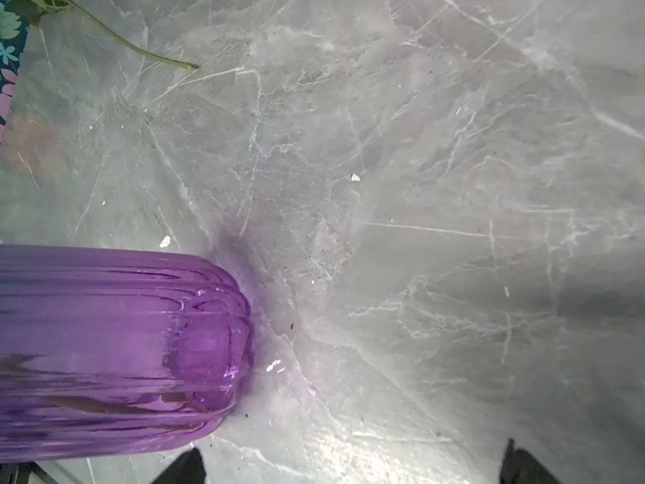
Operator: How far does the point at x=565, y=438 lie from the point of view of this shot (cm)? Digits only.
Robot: 12.7
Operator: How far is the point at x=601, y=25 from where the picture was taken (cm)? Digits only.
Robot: 15.3
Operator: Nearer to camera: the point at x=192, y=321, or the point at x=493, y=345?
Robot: point at x=493, y=345
